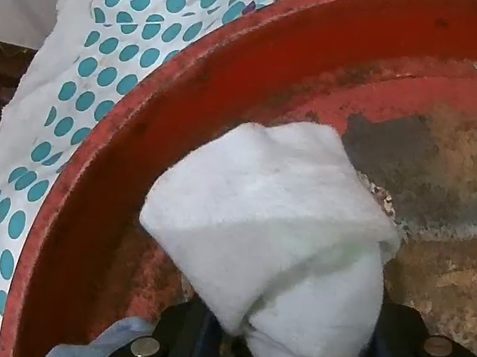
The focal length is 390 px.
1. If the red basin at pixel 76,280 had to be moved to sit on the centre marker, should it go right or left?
Right
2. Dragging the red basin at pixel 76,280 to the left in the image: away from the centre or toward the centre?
Away from the centre
